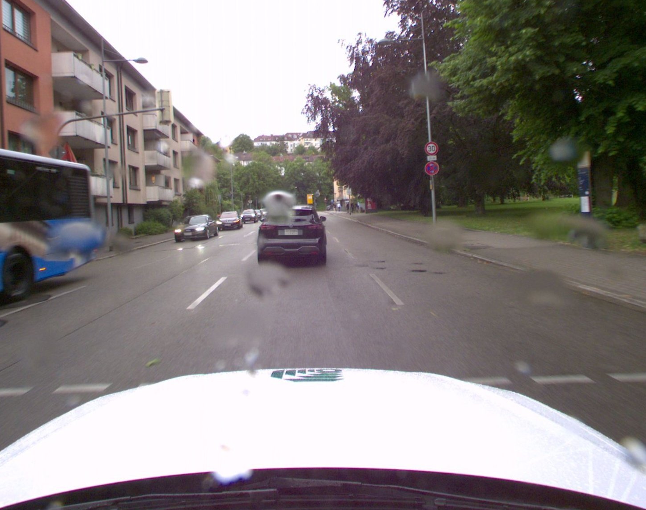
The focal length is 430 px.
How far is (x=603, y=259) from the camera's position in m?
10.2

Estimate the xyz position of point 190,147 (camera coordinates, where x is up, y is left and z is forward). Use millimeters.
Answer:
(11394, 14392, 44825)

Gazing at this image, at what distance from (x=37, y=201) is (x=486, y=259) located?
11291 mm

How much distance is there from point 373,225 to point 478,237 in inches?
547

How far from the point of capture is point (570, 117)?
1549 cm

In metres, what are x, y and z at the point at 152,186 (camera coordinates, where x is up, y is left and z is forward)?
(5.22, 13.26, 32.48)

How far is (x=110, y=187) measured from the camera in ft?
76.0

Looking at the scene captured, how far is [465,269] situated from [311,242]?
3583 millimetres

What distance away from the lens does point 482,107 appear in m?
15.7

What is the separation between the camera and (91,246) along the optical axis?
11.1 meters

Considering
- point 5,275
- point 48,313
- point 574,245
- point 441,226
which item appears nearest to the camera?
point 48,313

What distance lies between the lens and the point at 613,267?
9.25 metres

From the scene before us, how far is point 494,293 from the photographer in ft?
24.5

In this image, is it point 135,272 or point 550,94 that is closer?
point 135,272

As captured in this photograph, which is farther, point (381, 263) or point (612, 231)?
point (612, 231)

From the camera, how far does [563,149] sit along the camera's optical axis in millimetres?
15775

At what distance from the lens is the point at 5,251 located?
7.80 metres

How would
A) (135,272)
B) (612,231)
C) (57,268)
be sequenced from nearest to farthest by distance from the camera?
(57,268), (135,272), (612,231)

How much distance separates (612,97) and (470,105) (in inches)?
168

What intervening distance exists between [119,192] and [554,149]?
24211 mm

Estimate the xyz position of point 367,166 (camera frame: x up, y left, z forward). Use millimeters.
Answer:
(7184, -3534, 34876)

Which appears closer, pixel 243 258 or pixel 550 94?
pixel 243 258

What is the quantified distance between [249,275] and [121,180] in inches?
847
